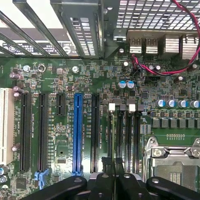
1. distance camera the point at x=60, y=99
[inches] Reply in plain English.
The point at x=60, y=99 sits 7.6 in from the camera.
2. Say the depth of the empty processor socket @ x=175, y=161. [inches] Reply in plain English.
In this image, the depth of the empty processor socket @ x=175, y=161 is roughly 7.3 in.
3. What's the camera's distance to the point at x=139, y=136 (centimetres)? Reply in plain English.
The range from the camera to the point at x=139, y=136 is 19.0 cm.
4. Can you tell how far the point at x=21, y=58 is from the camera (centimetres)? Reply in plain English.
The distance from the camera to the point at x=21, y=58 is 19.9 cm.
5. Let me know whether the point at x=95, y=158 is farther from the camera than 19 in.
No.
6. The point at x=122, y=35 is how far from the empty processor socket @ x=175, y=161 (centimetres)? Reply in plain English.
The empty processor socket @ x=175, y=161 and the point at x=122, y=35 sit about 15.2 cm from each other.
